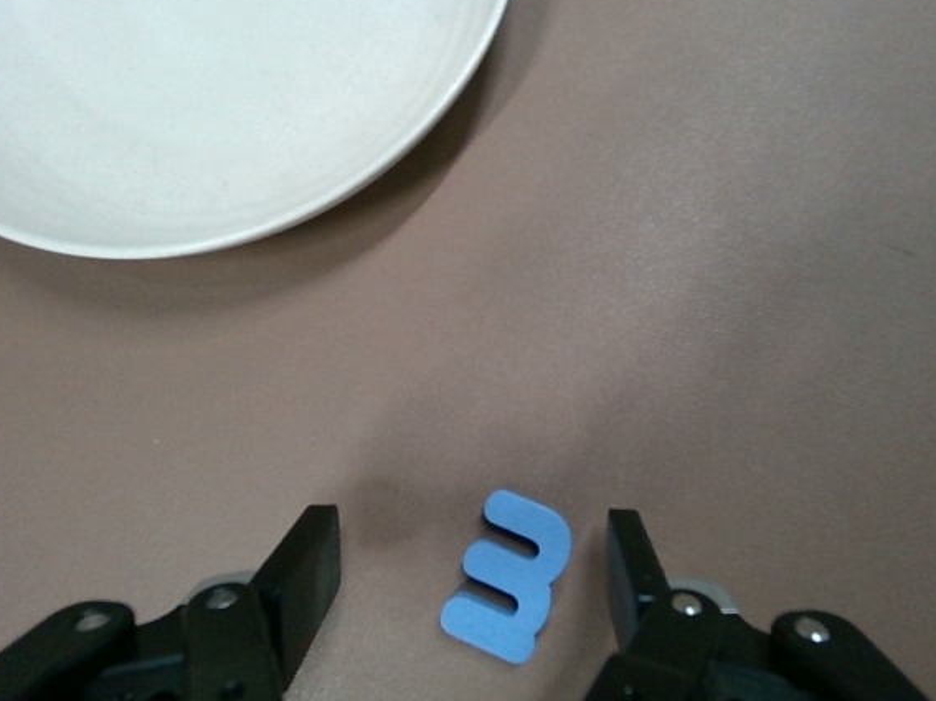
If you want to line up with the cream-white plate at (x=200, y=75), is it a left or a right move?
left
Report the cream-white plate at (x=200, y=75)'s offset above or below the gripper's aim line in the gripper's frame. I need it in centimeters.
up 13.4
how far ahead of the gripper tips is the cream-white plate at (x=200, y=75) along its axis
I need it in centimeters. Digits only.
4.8
